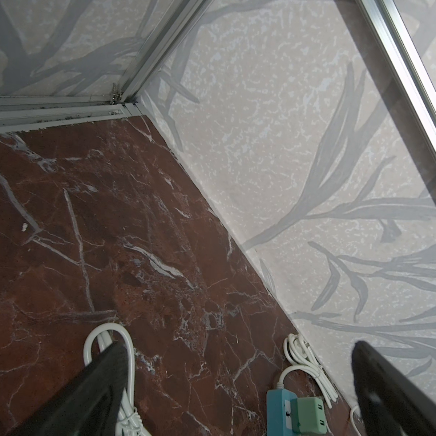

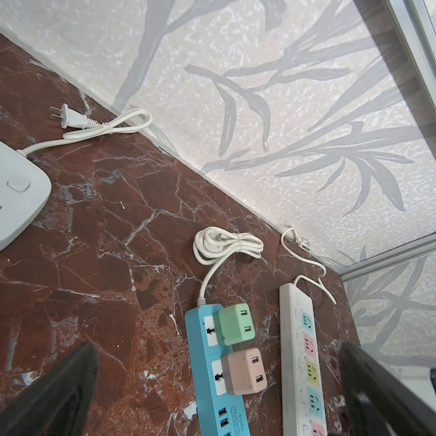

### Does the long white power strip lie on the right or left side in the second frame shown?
Right

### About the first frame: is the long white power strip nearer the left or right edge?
Left

